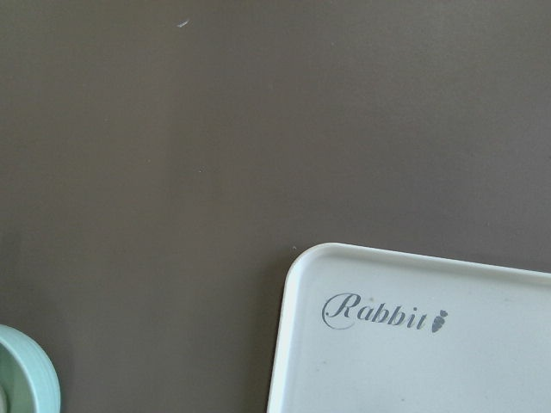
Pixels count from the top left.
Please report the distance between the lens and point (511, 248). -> 28.1 centimeters
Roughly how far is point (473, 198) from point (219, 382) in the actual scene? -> 23.3 centimeters
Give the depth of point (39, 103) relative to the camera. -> 34.2 centimeters
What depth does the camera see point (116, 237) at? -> 32.4 centimeters
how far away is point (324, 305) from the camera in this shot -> 29.4 centimeters
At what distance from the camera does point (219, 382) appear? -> 30.3 centimeters
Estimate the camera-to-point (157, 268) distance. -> 31.7 centimeters
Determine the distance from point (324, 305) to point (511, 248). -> 13.9 centimeters
